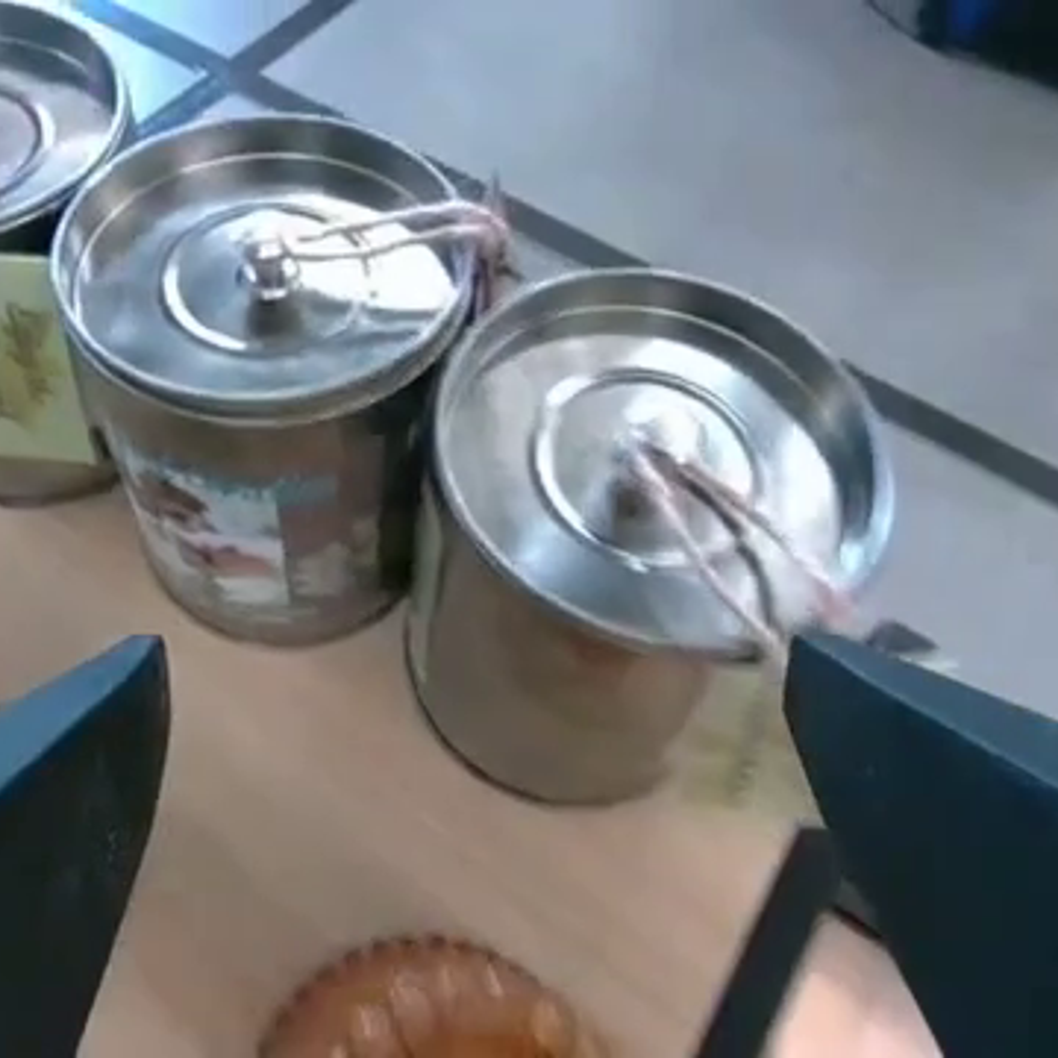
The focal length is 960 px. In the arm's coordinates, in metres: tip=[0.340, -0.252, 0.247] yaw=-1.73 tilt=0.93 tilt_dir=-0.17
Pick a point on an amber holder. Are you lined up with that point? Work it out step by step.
Amber holder: pixel (421, 997)
Going straight down, the gripper lands at: (458, 889)
Gap right in the image ≈ -0.008 m
Gap up in the image ≈ -0.021 m
Image right, in the arm's axes = (cos(yaw), sin(yaw)) = (cos(-1.73), sin(-1.73)) = (-0.159, -0.987)
Image up, in the arm's axes = (-sin(yaw), cos(yaw)) = (0.987, -0.159)
Move = gap right × image right + gap up × image up = -0.008 × (-0.159, -0.987) + (-0.021) × (0.987, -0.159) = (-0.019, 0.011) m
Goal = tip + move = (0.340, -0.252) + (-0.019, 0.011) = (0.321, -0.241) m
Distance to move = √((-0.019)² + 0.011²) = 0.022 m
Lined up (within 0.02 m)? 0.022 ≥ 0.02, so no
